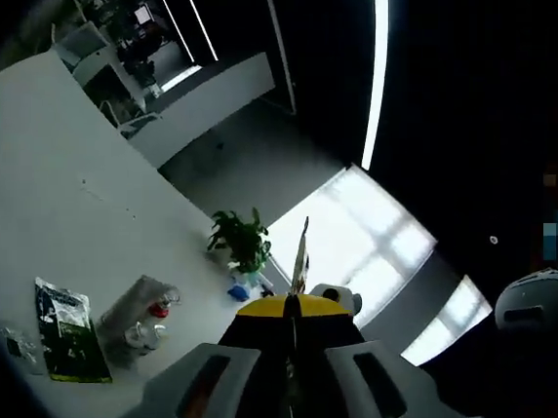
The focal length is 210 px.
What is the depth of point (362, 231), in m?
2.581
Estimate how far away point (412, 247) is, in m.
2.333
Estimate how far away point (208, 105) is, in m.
2.717
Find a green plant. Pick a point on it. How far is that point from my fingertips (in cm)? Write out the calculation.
Where the fingertips would meet: at (281, 279), depth ≈ 12.4 cm
Green plant: at (241, 237), depth ≈ 109.0 cm
Forward = object depth − fingertip depth = 109.0 − 12.4 = 96.6 cm
Right of the fingertips ≈ -23.8 cm
Down from the fingertips ≈ 15.0 cm
Total distance = √(forward² + right² + down²) = √(96.6² + (-23.8)² + 15.0²) = 100.6 cm
